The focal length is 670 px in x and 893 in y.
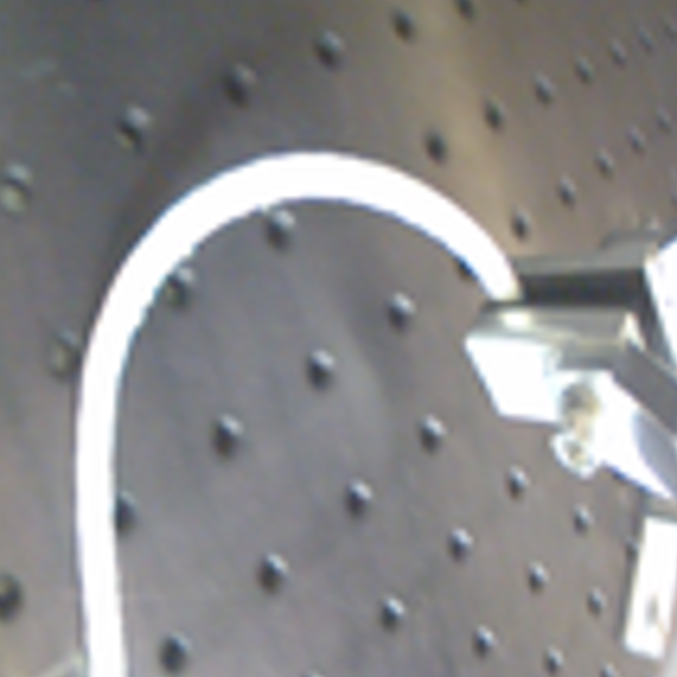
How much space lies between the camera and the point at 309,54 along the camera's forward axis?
14.6cm

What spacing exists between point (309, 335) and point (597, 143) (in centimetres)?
12.3

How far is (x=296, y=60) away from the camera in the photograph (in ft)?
0.475

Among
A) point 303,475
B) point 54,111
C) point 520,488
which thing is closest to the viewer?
point 54,111

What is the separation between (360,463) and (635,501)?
124 millimetres

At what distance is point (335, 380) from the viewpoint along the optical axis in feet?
0.491

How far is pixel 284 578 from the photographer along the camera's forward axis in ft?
0.464

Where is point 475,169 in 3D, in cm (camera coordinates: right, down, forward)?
(3.7, -3.4, 17.6)

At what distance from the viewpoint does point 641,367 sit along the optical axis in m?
0.101

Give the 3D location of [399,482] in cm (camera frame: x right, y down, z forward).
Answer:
(1.5, 2.6, 15.9)

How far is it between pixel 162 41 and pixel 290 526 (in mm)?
81

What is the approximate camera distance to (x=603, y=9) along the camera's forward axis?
0.216 m

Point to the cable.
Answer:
[124, 309]

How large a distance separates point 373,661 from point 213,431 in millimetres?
59

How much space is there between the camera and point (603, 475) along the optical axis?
20.9 centimetres

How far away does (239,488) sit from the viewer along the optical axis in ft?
0.445

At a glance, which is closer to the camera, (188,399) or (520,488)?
(188,399)

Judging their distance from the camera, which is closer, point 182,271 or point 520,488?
point 182,271
